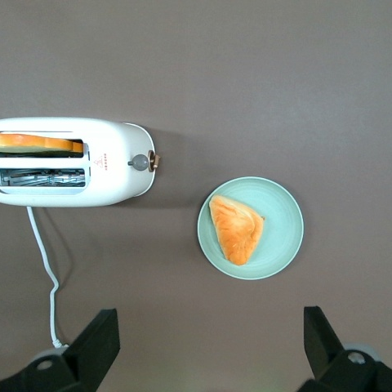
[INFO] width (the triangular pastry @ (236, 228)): 9.6 cm
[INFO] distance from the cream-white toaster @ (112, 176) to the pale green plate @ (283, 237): 33.3 cm
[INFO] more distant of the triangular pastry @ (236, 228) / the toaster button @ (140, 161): the triangular pastry
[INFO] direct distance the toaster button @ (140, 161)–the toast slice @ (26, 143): 14.2 cm
